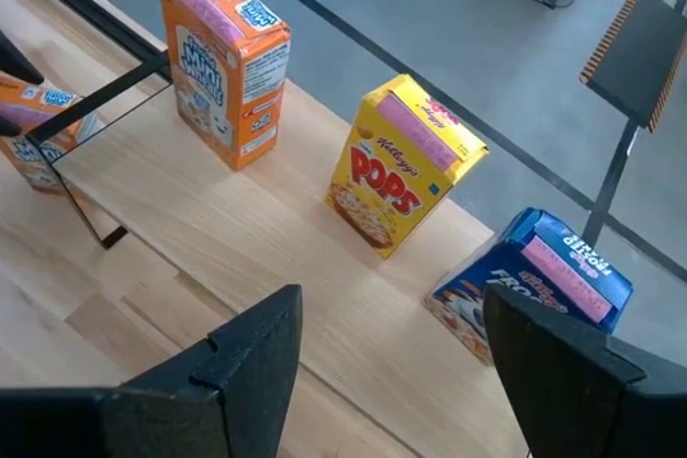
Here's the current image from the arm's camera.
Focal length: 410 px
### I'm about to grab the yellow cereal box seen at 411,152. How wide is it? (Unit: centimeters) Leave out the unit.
7.1

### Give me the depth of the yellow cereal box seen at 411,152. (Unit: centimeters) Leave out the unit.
24.1

